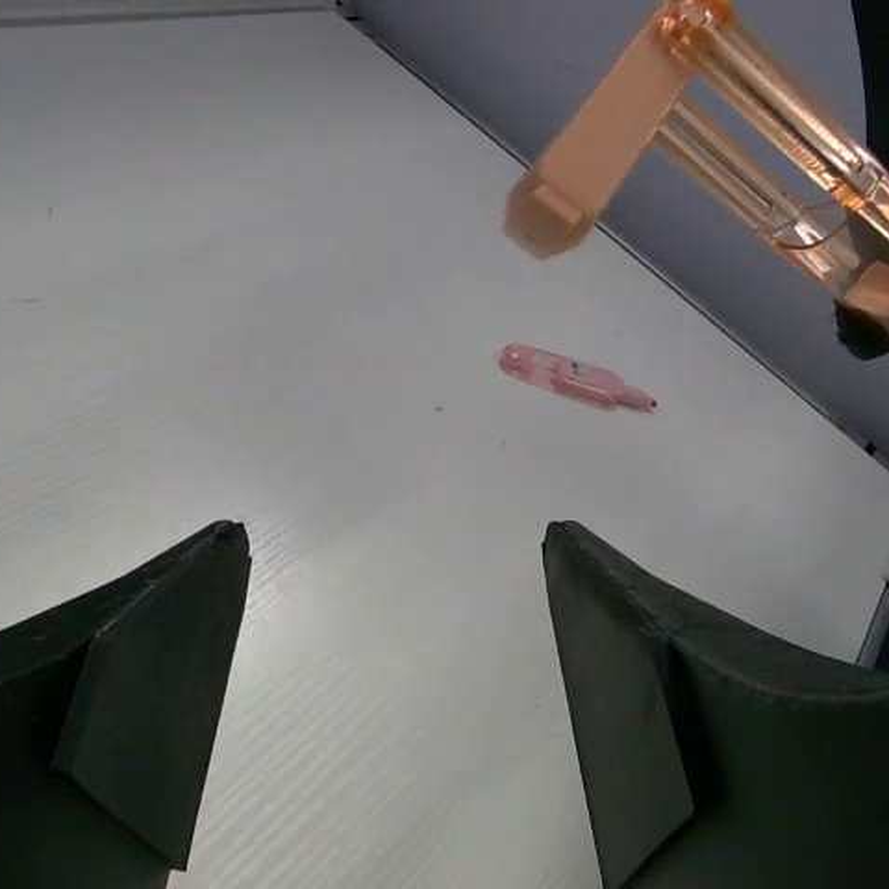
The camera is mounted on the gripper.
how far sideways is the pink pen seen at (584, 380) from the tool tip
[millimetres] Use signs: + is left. -115
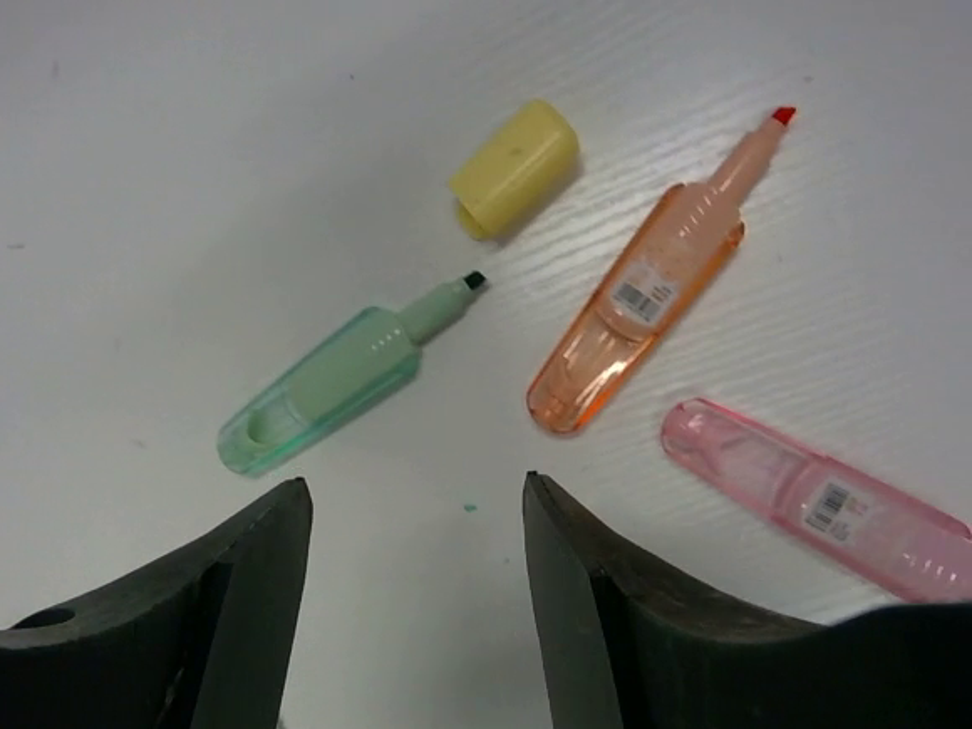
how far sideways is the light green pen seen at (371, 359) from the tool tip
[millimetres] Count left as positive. +18
